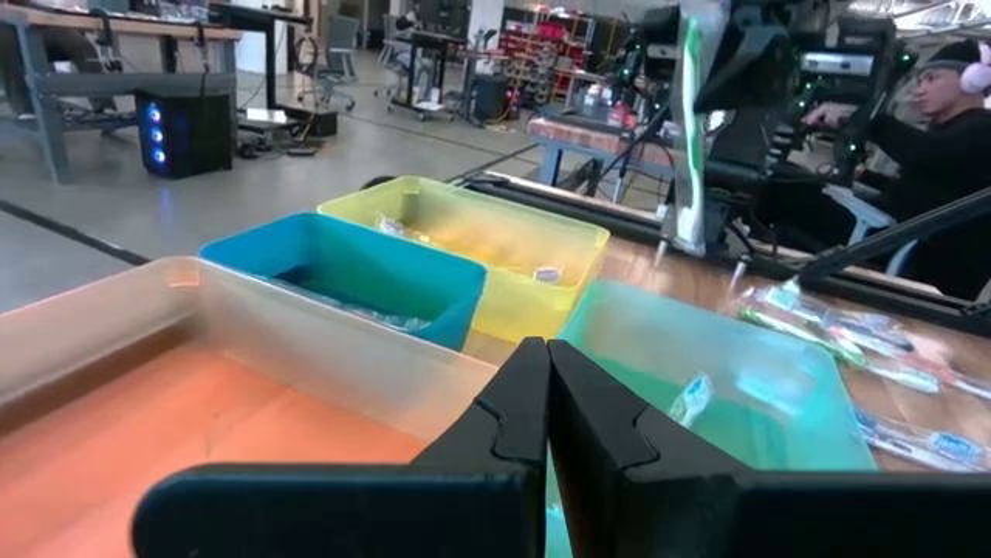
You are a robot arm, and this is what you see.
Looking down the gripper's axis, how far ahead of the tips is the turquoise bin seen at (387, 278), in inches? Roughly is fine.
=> 13in.
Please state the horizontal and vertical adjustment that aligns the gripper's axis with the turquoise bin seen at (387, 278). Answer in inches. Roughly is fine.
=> Left 4in / down 4in.
